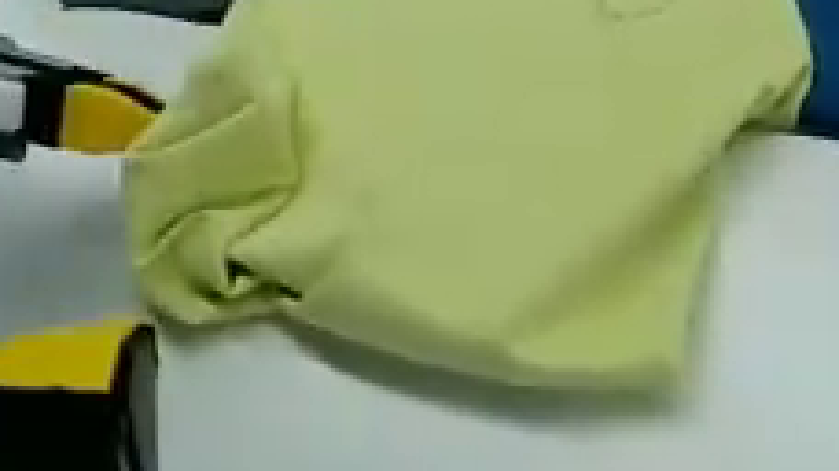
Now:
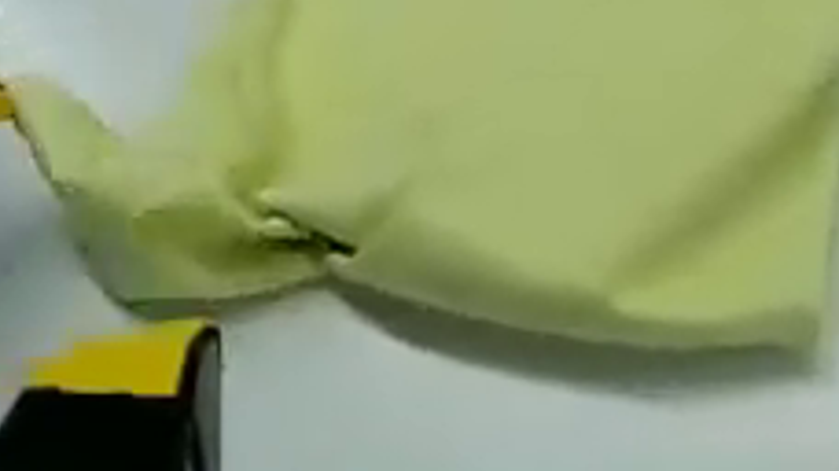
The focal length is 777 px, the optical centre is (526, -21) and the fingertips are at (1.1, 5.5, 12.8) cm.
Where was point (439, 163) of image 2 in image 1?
[375, 222]
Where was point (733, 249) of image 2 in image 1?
[613, 310]
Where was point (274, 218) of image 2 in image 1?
[236, 263]
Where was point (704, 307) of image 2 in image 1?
[586, 357]
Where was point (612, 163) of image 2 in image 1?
[516, 233]
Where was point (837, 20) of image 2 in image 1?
[717, 115]
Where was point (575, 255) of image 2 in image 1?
[483, 308]
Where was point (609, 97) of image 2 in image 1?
[518, 174]
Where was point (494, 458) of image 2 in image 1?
out of view
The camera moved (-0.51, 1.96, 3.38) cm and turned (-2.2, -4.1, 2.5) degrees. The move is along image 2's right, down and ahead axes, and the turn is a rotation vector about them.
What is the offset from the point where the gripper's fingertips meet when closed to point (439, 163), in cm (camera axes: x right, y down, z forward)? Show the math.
Same point in image 1: (375, 222)
Lens distortion: too large to triangulate
Depth ≈ 19.2 cm
Right of the camera ≈ -2.2 cm
Down from the camera ≈ 4.7 cm
From the fingertips = (right, down, depth) - fingertips = (-2.2, 4.7, 19.2) - (1.1, 5.5, 12.8) = (-3.3, -0.8, 6.4) cm
Between the fingers? no
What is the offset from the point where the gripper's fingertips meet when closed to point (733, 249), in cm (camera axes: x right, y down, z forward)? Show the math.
Same point in image 1: (613, 310)
Lens distortion: too large to triangulate
Depth ≈ 15.3 cm
Right of the camera ≈ 4.4 cm
Down from the camera ≈ 5.7 cm
From the fingertips = (right, down, depth) - fingertips = (4.4, 5.7, 15.3) - (1.1, 5.5, 12.8) = (3.3, 0.2, 2.5) cm
Between the fingers? no
